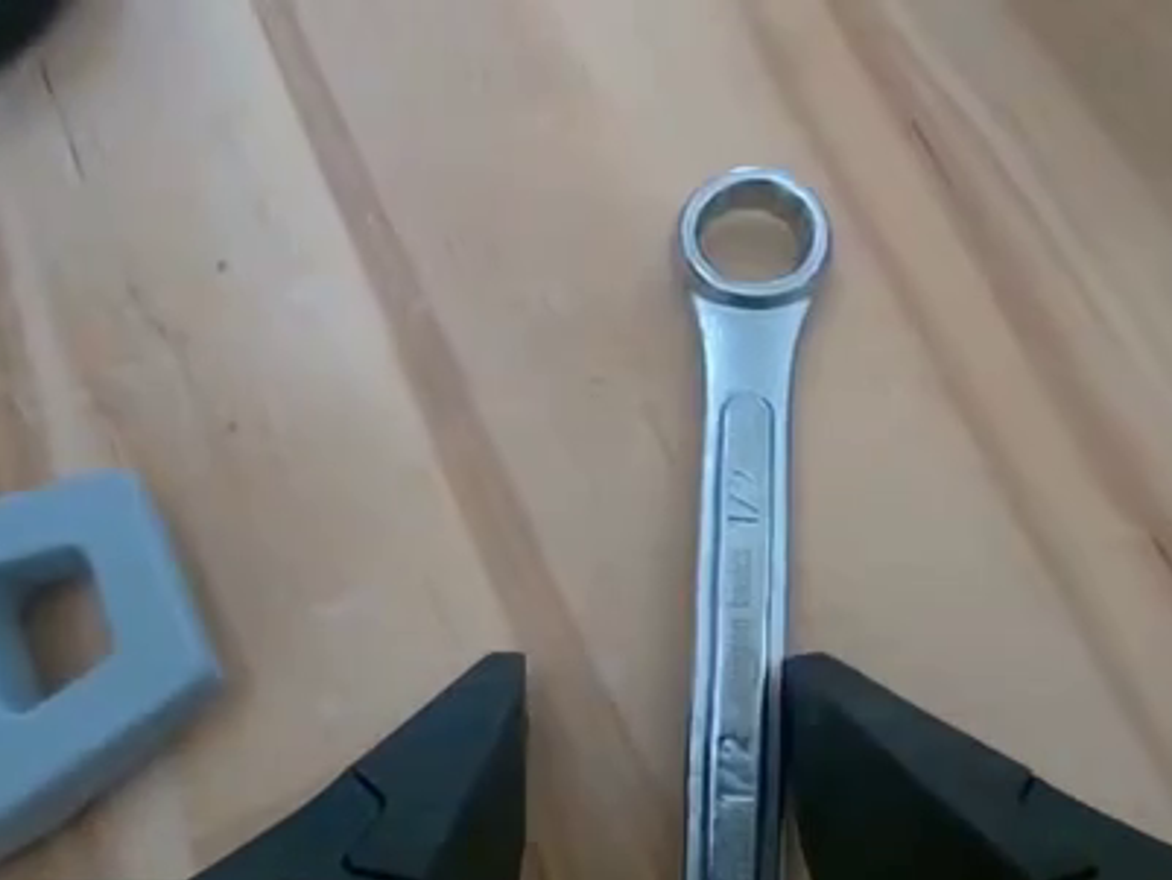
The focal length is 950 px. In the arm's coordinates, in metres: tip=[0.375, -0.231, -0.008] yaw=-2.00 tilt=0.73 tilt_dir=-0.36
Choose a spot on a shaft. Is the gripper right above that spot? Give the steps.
Shaft: at (746, 790)
Spot straight below the gripper: (680, 700)
Gap right in the picture: about 0.006 m
Gap up in the picture: about -0.011 m
Picture right, in the arm's axes = (cos(yaw), sin(yaw)) = (cos(-2.00), sin(-2.00)) = (-0.416, -0.909)
Picture up, in the arm's axes = (-sin(yaw), cos(yaw)) = (0.909, -0.416)
Move = gap right * picture right + gap up * picture up = 0.006 * (-0.416, -0.909) + (-0.011) * (0.909, -0.416) = (-0.012, -0.001) m
Goal = tip + move = (0.375, -0.231) + (-0.012, -0.001) = (0.363, -0.232) m
Length of the move = sqrt((-0.012)^2 + (-0.001)^2) = 0.012 m
Lined up (within 0.02 m)? 0.012 < 0.02, so yes
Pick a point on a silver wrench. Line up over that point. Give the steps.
Silver wrench: at (737, 527)
Spot straight below the gripper: (680, 700)
Gap right in the picture: about 0.007 m
Gap up in the picture: about 0.018 m
Picture right, in the arm's axes = (cos(yaw), sin(yaw)) = (cos(-2.00), sin(-2.00)) = (-0.416, -0.909)
Picture up, in the arm's axes = (-sin(yaw), cos(yaw)) = (0.909, -0.416)
Move = gap right * picture right + gap up * picture up = 0.007 * (-0.416, -0.909) + 0.018 * (0.909, -0.416) = (0.013, -0.014) m
Goal = tip + move = (0.375, -0.231) + (0.013, -0.014) = (0.388, -0.245) m
Length of the move = sqrt(0.013^2 + (-0.014)^2) = 0.019 m
Already lined up (within 0.02 m)? 0.019 < 0.02, so yes
